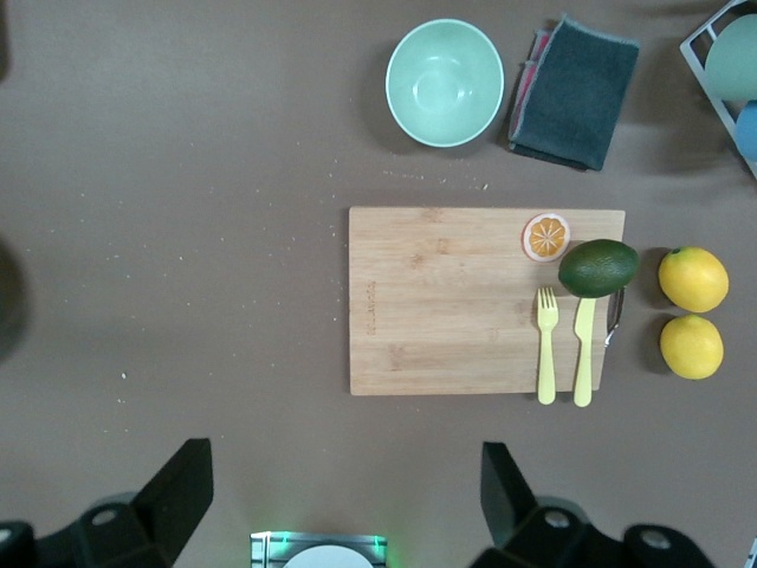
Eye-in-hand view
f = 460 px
Query: What's the lateral misalignment of the slice relative to the jaws? (Unit: meters) Roughly is fine.
Result: Right by 0.21 meters
Query: How far must the end effector move forward until its tips are level with the cutting board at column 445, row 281? (Unit: meters) Roughly is fine.
Result: Roughly 0.39 meters
Query: Where does the cutting board sit, left or right, with respect to the gripper?
Result: Right
